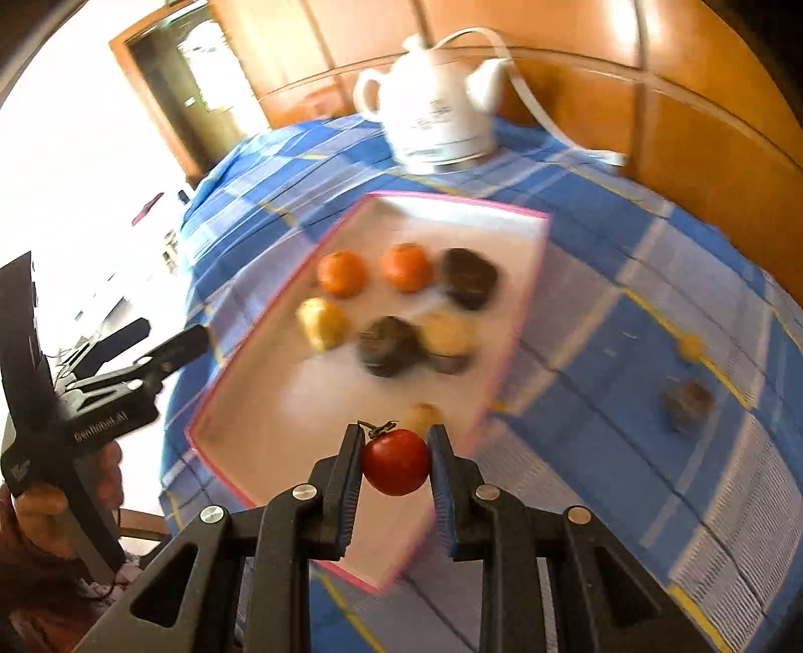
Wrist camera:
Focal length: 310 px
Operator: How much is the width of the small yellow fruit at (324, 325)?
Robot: 3.3 cm.
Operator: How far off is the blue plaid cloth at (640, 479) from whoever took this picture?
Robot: 13.6 cm.
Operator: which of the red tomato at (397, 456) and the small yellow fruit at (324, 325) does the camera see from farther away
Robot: The small yellow fruit.
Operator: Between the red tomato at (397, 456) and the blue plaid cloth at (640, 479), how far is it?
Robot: 16.5 cm.
